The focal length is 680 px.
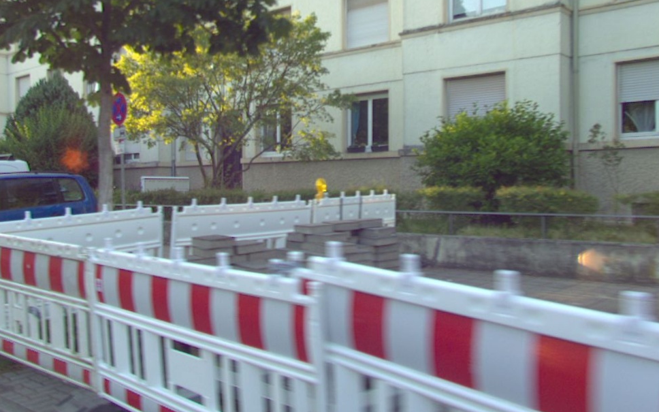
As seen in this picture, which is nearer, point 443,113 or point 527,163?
point 527,163

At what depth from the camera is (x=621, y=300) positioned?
7425 millimetres

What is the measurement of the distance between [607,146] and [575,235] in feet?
23.1

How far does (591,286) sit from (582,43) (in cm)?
913

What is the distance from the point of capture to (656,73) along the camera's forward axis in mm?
15165

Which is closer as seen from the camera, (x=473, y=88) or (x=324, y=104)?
(x=473, y=88)

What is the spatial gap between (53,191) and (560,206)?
8.00 meters

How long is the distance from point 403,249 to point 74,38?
16.0 feet

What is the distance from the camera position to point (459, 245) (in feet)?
33.3

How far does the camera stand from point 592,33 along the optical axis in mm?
15715

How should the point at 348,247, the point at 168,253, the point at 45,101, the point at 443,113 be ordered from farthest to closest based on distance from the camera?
the point at 45,101 > the point at 443,113 > the point at 168,253 > the point at 348,247

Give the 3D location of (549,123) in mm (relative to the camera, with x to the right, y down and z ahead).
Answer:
(4448, -1645, 14334)

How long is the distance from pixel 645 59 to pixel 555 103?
1.99m

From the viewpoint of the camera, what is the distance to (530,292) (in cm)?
784

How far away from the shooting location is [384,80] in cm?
1922

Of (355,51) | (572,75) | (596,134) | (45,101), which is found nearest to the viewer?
(596,134)

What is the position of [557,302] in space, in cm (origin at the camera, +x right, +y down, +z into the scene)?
(234, 96, 733)

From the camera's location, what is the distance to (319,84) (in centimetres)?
2067

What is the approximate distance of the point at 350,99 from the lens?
17.9m

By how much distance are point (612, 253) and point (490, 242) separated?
1.60m

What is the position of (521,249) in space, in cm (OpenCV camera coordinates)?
(258, 57, 959)

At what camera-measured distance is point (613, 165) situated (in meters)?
15.5
